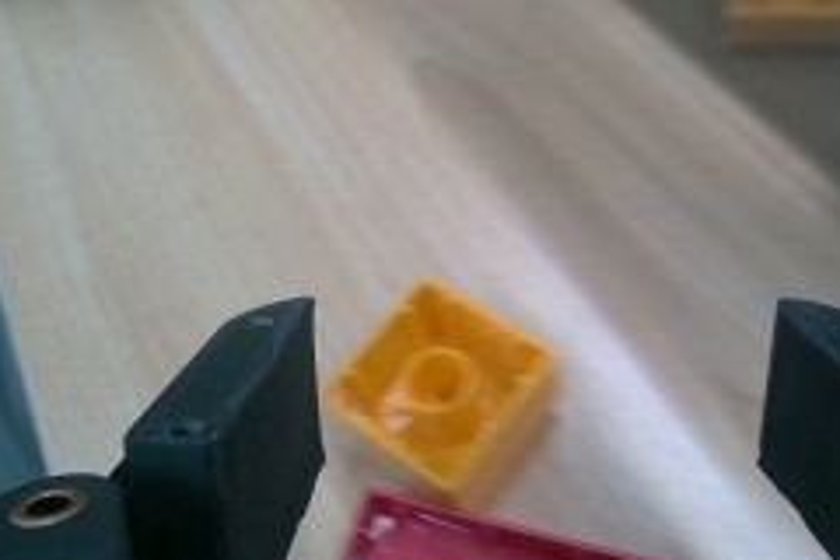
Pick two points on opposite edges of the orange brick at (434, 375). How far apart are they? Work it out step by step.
Actual size: about 3.6 cm
Endpoints: (375, 331), (529, 447)
Size in the image = sqrt((529 - 375)^2 + (447 - 331)^2) = 193 px
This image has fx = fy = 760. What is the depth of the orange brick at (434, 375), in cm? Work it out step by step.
Distance from the camera = focal length * actual size / size in the image = 760 * 3.6 / 193 = 14.2 cm
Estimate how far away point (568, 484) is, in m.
0.145
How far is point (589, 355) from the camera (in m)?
0.159
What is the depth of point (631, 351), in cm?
15.9
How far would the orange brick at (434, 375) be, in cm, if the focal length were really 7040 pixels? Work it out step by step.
Distance from the camera = focal length * actual size / size in the image = 7040 * 3.6 / 193 = 131.3 cm
